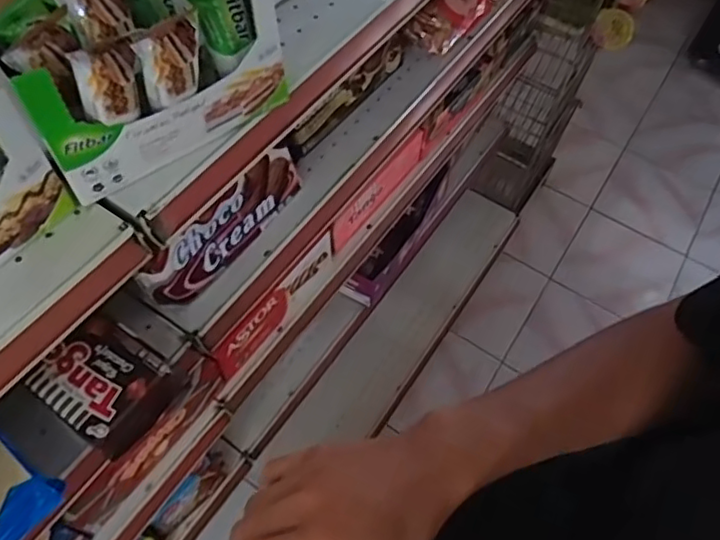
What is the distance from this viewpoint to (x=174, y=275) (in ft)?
1.966

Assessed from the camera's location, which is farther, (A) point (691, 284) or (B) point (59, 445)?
(A) point (691, 284)

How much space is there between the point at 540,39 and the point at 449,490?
1.065 metres

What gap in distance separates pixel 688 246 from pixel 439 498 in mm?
1680

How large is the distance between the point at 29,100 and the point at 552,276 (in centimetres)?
154.3

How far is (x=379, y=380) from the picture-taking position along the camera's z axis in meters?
1.399

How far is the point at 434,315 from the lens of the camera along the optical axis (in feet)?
4.898

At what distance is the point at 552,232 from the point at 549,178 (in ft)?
0.572

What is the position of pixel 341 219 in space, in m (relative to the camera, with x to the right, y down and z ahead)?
(-0.025, -0.071, 0.852)

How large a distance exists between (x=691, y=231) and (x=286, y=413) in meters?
1.378

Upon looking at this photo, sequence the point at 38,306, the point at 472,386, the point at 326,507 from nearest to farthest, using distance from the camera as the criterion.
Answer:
the point at 326,507
the point at 38,306
the point at 472,386

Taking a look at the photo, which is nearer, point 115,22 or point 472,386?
point 115,22

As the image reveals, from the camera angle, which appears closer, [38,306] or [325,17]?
[38,306]

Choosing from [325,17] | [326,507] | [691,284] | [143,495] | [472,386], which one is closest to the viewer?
[326,507]

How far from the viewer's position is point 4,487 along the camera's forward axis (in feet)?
1.653

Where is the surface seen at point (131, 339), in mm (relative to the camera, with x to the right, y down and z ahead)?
(-208, 62, 574)

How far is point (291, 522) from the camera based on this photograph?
36.1 cm

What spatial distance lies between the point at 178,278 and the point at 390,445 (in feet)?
1.025

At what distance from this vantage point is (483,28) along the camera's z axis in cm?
86.3

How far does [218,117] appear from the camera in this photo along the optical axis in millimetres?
461

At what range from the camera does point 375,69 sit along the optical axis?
0.775 meters

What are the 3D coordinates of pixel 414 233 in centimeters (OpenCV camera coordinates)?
(10.2, -6.8, 113.0)

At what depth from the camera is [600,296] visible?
169.9 centimetres
